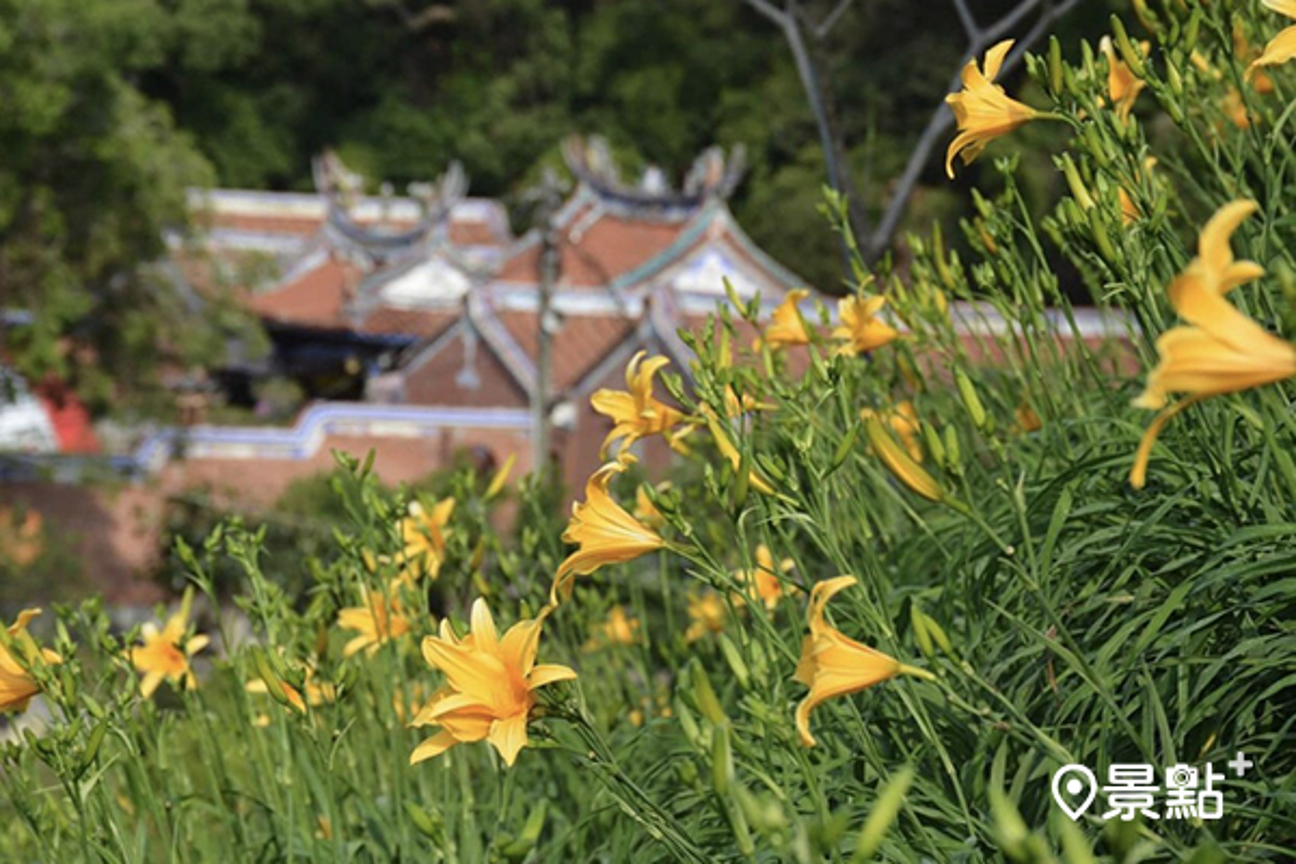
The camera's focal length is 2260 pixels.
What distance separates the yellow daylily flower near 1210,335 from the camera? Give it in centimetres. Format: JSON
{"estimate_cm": 103.8}

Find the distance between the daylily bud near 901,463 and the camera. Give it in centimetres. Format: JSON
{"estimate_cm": 125.1}

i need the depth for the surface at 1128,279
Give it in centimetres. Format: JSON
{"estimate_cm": 140.4}

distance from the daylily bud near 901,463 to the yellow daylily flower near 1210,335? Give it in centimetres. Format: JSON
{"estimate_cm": 25.1}

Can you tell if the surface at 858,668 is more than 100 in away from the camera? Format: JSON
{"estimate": false}

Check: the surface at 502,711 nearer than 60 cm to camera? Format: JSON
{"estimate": false}

